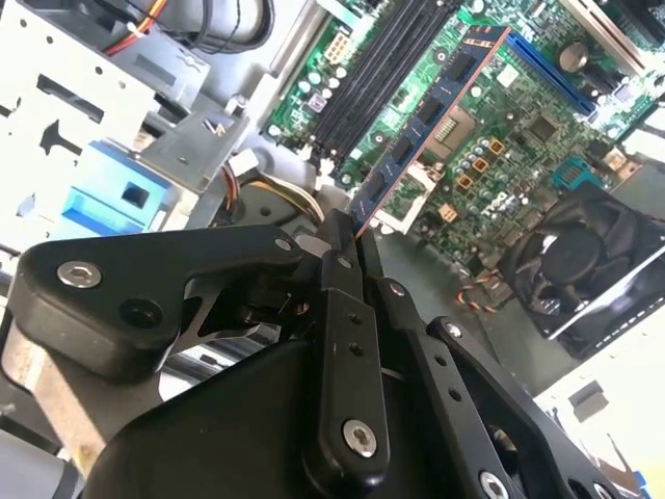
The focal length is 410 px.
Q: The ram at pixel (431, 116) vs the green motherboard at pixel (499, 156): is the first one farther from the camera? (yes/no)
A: no
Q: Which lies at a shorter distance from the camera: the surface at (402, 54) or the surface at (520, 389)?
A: the surface at (520, 389)
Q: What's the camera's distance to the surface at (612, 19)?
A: 286 mm
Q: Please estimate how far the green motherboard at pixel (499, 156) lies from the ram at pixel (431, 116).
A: 235 mm
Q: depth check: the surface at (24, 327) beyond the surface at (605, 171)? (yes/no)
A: no
